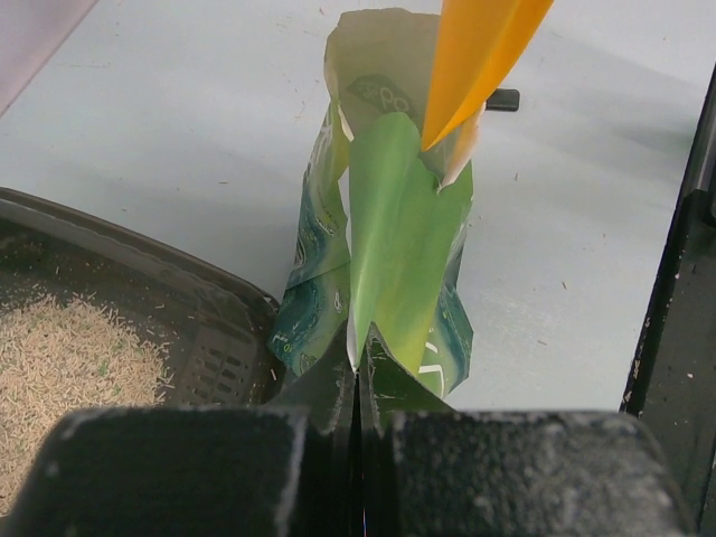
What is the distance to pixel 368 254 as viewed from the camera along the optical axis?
13.8 centimetres

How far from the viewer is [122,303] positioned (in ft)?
1.269

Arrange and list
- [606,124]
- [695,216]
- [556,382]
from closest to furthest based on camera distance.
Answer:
[556,382] < [695,216] < [606,124]

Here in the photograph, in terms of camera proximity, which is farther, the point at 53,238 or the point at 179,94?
the point at 179,94

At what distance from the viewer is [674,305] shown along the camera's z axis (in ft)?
1.322

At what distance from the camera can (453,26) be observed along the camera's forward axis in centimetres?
16.9

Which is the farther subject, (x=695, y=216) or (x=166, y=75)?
(x=166, y=75)

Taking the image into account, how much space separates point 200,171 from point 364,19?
0.300 meters

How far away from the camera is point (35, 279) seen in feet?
1.285

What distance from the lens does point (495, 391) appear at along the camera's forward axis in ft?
1.260

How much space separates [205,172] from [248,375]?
231 millimetres

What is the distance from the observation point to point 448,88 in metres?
0.178

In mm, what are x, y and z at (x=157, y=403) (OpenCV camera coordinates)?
(-171, 110, 363)

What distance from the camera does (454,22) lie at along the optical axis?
0.168m

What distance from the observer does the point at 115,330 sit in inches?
14.93

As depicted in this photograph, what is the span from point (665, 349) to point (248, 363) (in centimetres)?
36.4

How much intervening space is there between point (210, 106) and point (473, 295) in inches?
13.44

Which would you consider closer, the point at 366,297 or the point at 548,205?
the point at 366,297

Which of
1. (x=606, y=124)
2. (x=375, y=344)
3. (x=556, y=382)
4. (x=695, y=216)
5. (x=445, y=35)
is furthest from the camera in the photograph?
(x=606, y=124)

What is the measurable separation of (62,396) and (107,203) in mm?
188

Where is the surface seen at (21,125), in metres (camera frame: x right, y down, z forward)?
(-0.367, -0.158, 0.467)

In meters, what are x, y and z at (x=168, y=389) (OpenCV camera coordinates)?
(-0.164, 0.100, 0.368)

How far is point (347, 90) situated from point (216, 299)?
0.192 meters
